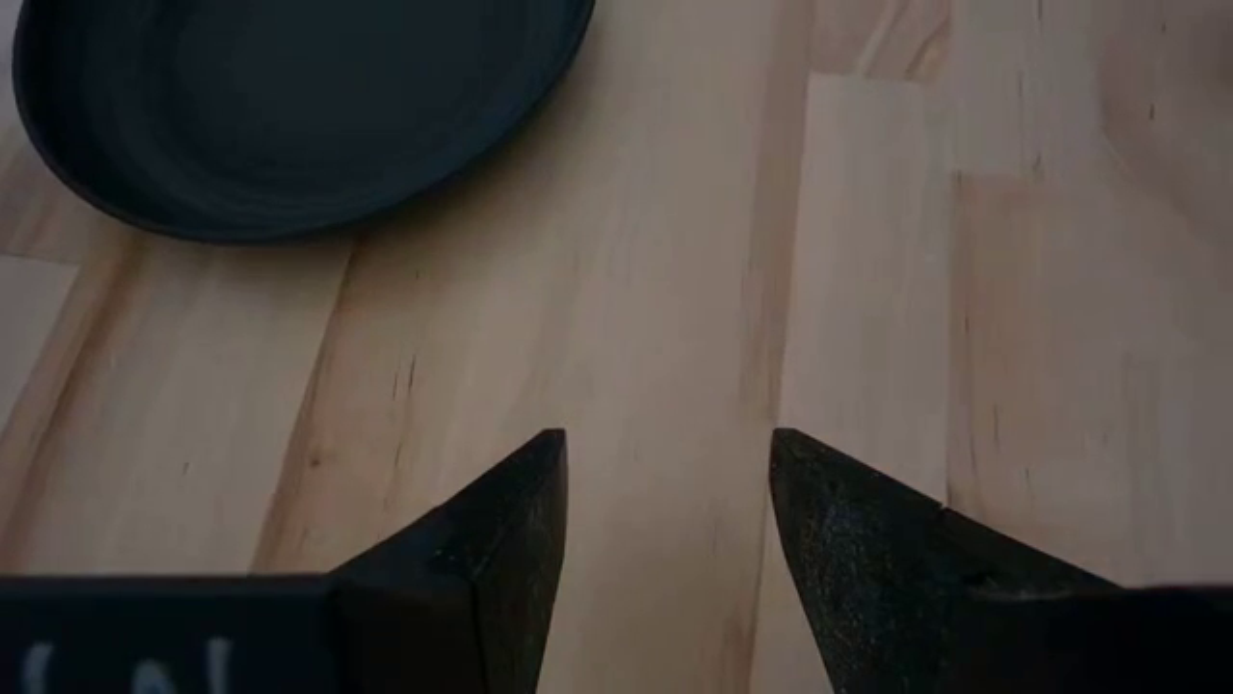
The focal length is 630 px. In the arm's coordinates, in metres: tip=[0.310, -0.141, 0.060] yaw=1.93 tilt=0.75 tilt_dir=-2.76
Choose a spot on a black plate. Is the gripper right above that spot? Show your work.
Black plate: at (241, 118)
Spot straight below the gripper: (665, 517)
Offset right in the picture ≈ -0.140 m
Offset up in the picture ≈ 0.133 m
Picture right, in the arm's axes = (cos(yaw), sin(yaw)) = (cos(1.93), sin(1.93)) = (-0.352, 0.936)
Picture up, in the arm's axes = (-sin(yaw), cos(yaw)) = (-0.936, -0.352)
Move = offset right × picture right + offset up × picture up = -0.140 × (-0.352, 0.936) + 0.133 × (-0.936, -0.352) = (-0.075, -0.178) m
Target = tip + move = (0.310, -0.141) + (-0.075, -0.178) = (0.235, -0.319) m
Length of the move = √((-0.075)² + (-0.178)²) = 0.193 m
Lined up (within 0.02 m)? 0.193 ≥ 0.02, so no
